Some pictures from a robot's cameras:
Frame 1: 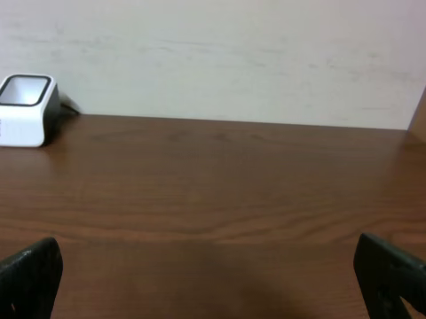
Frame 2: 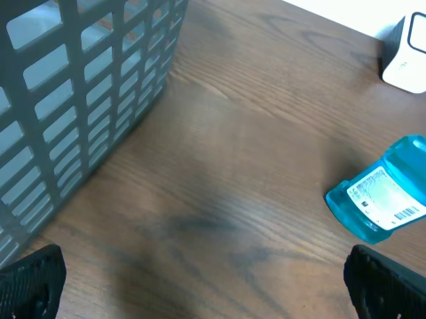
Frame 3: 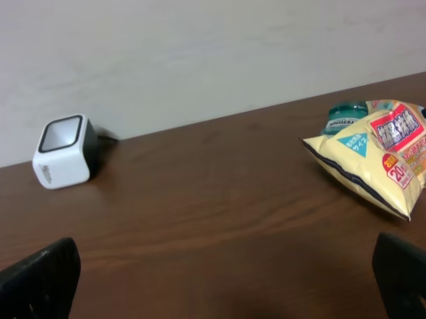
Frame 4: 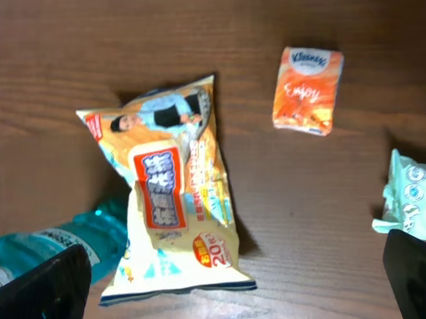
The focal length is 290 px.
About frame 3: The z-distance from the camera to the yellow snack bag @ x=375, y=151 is 27.3 cm.
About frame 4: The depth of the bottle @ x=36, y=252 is 20.6 cm.
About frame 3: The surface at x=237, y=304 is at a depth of 25.6 cm.
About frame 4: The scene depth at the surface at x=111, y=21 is 32.1 cm.
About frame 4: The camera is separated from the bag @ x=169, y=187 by 26.5 cm.
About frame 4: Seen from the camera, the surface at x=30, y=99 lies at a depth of 34.3 cm.
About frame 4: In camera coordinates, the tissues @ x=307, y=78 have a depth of 25.2 cm.
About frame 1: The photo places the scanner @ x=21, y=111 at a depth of 42.3 cm.
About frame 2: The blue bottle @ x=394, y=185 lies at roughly 27.5 cm from the camera.
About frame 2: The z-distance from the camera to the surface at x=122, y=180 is 30.8 cm.
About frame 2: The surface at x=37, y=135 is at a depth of 17.7 cm.
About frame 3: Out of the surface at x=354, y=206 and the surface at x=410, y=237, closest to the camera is the surface at x=410, y=237.
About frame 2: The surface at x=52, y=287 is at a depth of 8.9 cm.
